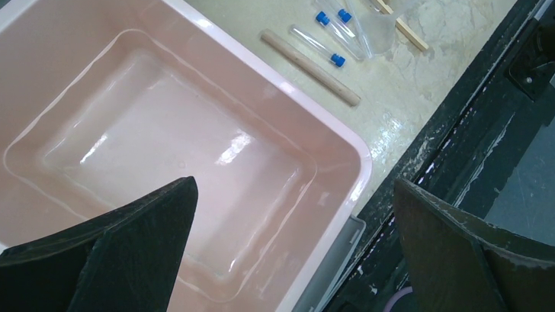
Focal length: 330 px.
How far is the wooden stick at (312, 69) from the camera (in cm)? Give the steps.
Real size ≈ 15.3 cm
Endpoints: (262, 31), (358, 103)
Size in the image = √((358 - 262)² + (103 - 31)²) = 120 px
Depth = focal length × real size / size in the image = 330 × 15.3 / 120 = 42.1 cm
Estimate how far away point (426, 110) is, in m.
0.472
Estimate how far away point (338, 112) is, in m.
0.435
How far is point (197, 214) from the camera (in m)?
0.371
